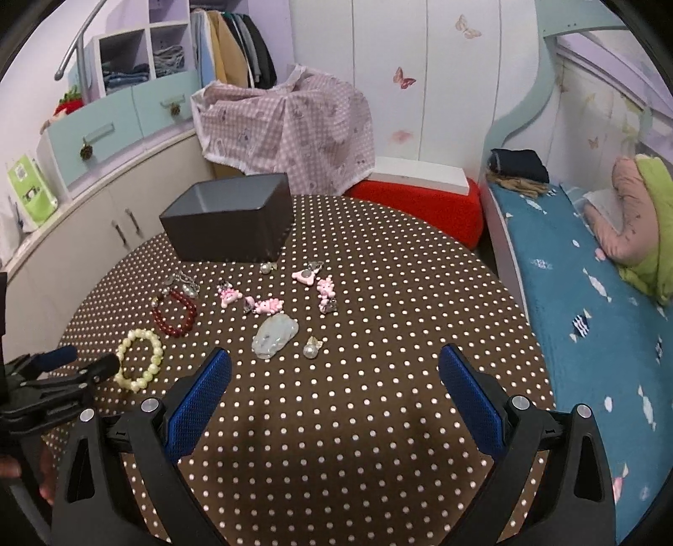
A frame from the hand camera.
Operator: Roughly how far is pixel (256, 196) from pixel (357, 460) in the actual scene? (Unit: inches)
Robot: roughly 10.0 in
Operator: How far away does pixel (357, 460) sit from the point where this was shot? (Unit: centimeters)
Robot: roughly 13.7 cm
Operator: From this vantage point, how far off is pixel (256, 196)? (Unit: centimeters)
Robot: roughly 25.5 cm
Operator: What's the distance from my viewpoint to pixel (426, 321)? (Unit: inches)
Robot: roughly 8.3 in
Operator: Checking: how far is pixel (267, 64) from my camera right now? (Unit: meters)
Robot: roughly 1.038 m
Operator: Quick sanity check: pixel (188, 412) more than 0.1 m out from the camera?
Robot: nope
